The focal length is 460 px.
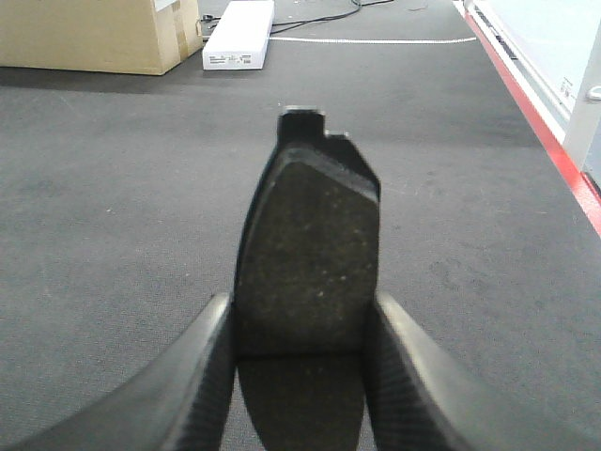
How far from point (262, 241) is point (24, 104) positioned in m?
1.006

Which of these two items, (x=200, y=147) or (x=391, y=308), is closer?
(x=391, y=308)

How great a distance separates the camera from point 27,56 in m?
1.106

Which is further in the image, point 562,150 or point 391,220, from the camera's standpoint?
point 562,150

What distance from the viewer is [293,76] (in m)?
1.052

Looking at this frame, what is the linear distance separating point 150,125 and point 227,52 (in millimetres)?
333

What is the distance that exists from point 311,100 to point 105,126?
0.390 m

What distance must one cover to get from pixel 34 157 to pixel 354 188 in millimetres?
766

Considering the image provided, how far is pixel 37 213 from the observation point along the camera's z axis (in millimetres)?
611

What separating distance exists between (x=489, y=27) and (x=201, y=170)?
1062 mm

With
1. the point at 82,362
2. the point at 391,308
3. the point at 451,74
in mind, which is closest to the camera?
the point at 391,308

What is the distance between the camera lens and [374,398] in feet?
0.370

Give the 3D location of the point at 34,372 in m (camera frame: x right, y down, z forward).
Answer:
(-0.231, 0.141, 0.407)

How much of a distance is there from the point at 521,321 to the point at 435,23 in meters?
1.214

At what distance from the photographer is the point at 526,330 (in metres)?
0.431

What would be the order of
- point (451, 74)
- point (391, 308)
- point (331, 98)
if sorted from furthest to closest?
point (451, 74), point (331, 98), point (391, 308)

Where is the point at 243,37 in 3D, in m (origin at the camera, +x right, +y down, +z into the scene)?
(-0.139, -0.432, 1.157)

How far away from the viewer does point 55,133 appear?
815 millimetres

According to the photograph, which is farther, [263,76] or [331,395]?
[263,76]

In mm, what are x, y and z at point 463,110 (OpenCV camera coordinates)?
(306, -187, 869)

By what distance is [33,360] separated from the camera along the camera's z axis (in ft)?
1.369

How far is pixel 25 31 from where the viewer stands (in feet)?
3.509

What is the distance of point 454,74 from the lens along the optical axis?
3.384ft
